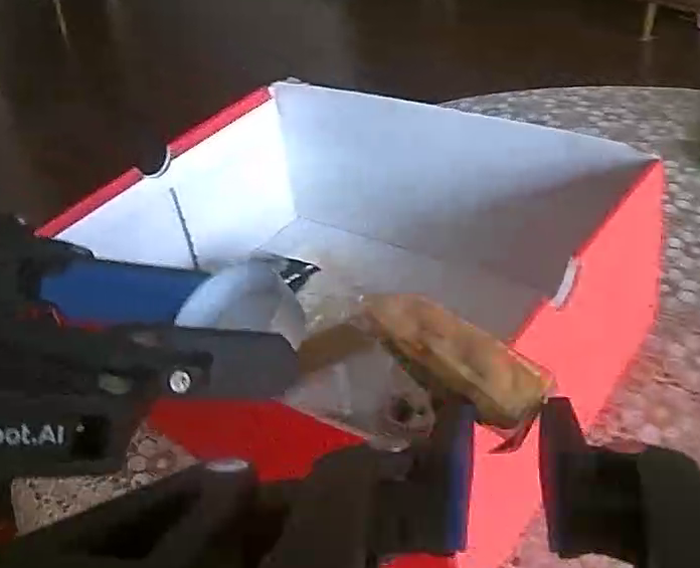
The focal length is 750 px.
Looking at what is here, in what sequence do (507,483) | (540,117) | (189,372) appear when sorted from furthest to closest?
1. (540,117)
2. (507,483)
3. (189,372)

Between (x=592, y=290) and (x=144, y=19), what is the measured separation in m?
3.145

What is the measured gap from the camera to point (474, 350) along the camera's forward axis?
140mm

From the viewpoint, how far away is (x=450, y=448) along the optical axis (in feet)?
0.356

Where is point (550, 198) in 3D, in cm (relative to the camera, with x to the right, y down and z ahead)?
(10.8, -4.6, 39.3)

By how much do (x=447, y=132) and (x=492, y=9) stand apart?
2.109 meters

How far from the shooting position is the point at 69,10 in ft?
11.539

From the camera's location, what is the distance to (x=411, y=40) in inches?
86.62

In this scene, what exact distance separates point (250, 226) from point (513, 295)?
0.626ft

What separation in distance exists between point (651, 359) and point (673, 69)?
64.46 inches

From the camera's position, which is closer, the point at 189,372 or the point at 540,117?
the point at 189,372

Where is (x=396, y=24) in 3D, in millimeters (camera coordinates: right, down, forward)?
(133, -843, 2351)

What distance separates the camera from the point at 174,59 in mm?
2516

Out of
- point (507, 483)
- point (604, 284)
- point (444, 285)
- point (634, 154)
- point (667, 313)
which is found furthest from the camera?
point (444, 285)

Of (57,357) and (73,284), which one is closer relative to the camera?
(57,357)

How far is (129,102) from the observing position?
228.6 cm

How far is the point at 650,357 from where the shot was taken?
1.242ft

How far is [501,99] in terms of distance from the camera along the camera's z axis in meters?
0.666

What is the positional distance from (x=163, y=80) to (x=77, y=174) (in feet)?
1.883

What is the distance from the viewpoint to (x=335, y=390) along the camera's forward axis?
1.229 ft

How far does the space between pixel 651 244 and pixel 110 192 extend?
303 millimetres

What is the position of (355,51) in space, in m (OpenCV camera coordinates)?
(0.002, -0.701, 2.212)

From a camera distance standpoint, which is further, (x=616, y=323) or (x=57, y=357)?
(x=616, y=323)
